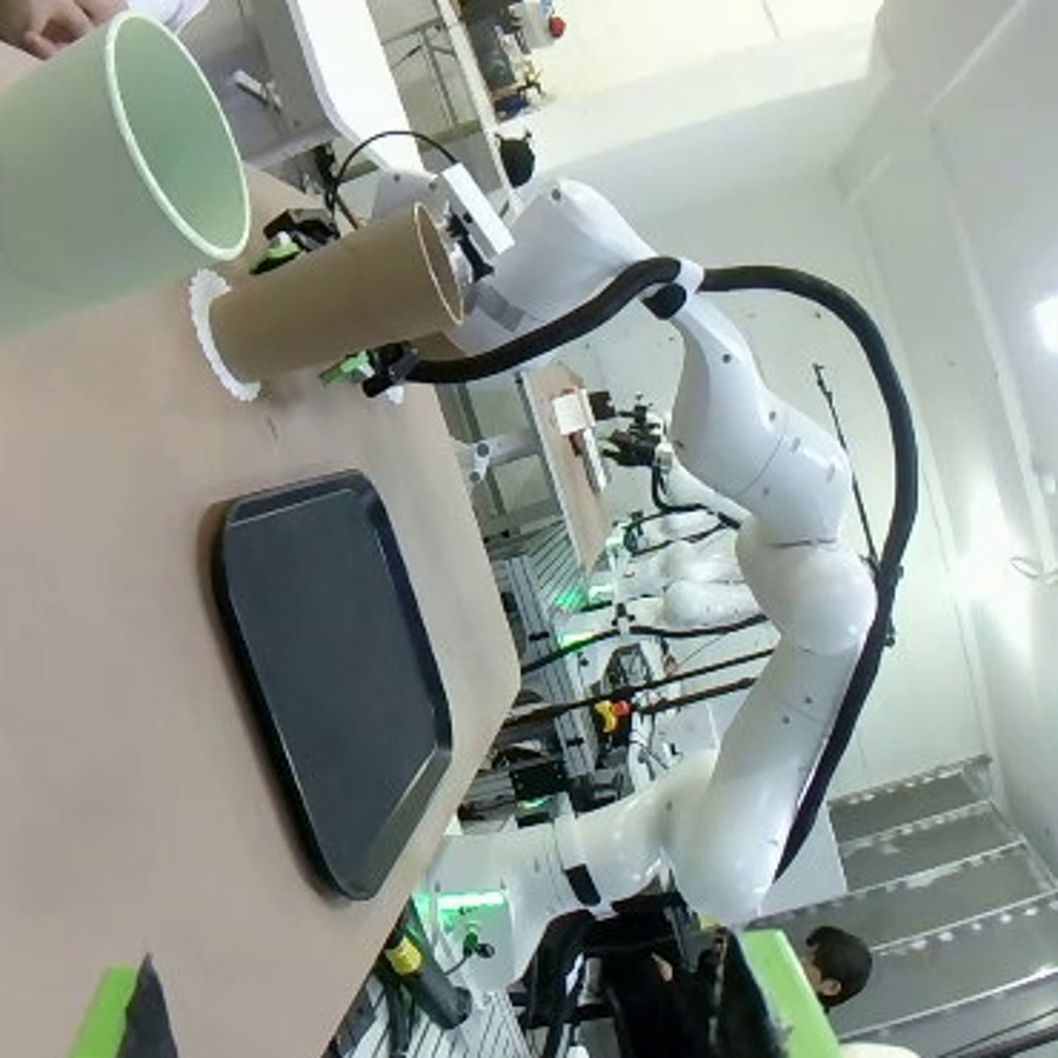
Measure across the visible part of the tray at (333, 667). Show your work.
Physical size ≈ 28.3 cm
Opposite edges: (275, 490), (403, 848)
Apparent size = sqrt((403 - 275)^2 + (848 - 490)^2) = 380 px
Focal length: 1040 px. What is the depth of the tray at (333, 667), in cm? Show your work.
Depth = focal length * physical size / apparent size = 1040 * 28.3 / 380 = 77.5 cm
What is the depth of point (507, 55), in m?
4.328
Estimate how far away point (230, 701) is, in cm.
58.0
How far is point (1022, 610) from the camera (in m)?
4.170
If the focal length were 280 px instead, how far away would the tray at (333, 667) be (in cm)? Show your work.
Depth = focal length * physical size / apparent size = 280 * 28.3 / 380 = 20.9 cm
